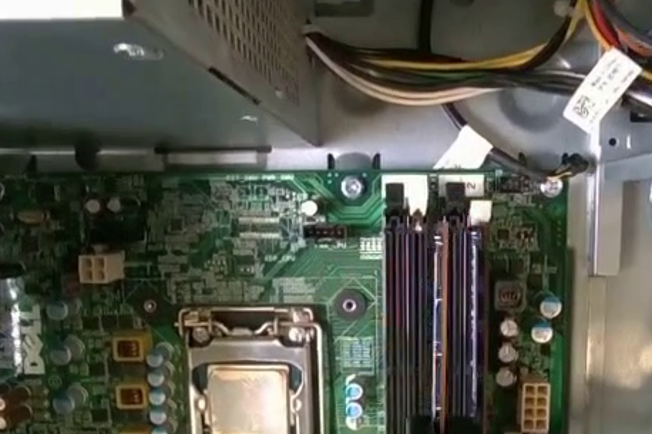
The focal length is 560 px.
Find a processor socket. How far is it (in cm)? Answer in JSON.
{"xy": [248, 419], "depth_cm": 21.0}
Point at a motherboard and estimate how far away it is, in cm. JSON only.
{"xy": [167, 345], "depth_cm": 21.0}
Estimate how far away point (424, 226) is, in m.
0.198
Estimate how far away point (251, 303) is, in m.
0.210
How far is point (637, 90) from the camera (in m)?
0.187
